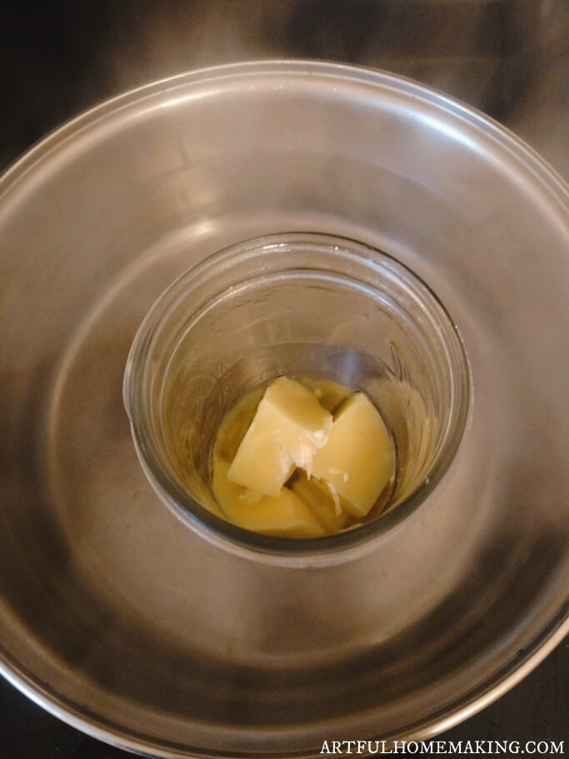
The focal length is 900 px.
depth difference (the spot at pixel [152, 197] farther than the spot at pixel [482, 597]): 5.1 cm
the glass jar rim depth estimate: 20.8 cm
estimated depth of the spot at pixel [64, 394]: 27.2 cm
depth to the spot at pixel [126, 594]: 24.8 cm
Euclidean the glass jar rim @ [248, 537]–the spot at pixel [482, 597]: 7.5 cm
